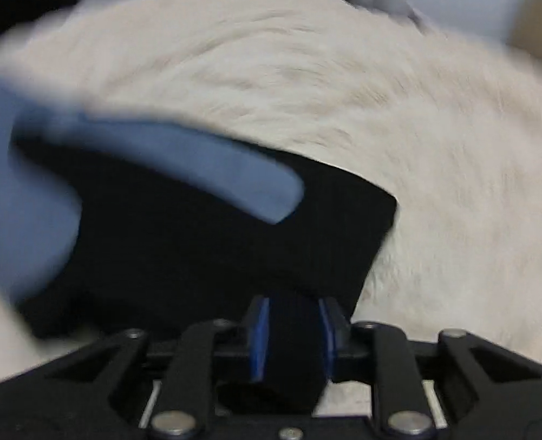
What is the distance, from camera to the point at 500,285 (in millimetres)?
237

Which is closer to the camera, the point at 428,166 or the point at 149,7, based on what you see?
the point at 428,166

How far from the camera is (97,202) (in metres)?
0.219

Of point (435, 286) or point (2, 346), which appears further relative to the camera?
point (435, 286)

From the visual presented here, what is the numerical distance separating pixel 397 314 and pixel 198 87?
30.0 cm

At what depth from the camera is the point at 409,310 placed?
0.214m

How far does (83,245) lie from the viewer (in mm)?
208

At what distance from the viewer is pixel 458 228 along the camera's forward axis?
0.283 m

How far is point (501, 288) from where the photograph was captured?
0.235 meters

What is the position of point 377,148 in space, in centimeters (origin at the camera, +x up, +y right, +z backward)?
(6.5, 9.6, -35.4)

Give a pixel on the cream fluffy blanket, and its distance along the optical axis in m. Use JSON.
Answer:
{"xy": [474, 159], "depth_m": 0.371}

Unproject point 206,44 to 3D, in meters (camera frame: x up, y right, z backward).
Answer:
(0.227, -0.086, -0.485)

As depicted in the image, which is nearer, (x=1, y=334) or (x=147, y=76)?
(x=1, y=334)

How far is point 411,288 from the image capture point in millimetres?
228

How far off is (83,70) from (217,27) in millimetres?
231

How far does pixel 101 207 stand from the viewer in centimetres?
21.7

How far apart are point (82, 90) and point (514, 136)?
50.7 cm

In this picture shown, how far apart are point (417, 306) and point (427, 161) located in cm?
18.0
